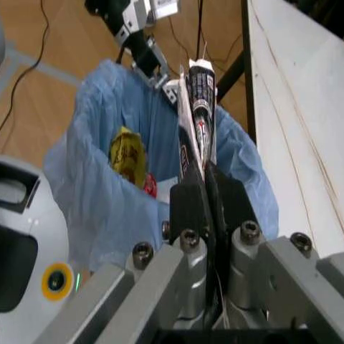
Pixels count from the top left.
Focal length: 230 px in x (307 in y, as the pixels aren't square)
(1) Is the spot at (295,186) farther from the camera than the spot at (18,26), or is it the other way around?
Solution: the spot at (18,26)
(2) By what amount is the spot at (318,59) deeper than the spot at (310,216) (inches)?
Solution: 10.1 inches
(3) how far away is the spot at (325,62) from the camera in this shot
Report lengths in inches.
Solution: 26.9 inches
(4) How far does the camera sit from the spot at (260,28) (inches)?
Solution: 24.5 inches
(5) For this image, determine the depth of the spot at (293,41). Report lengths in inches.
Solution: 26.0 inches
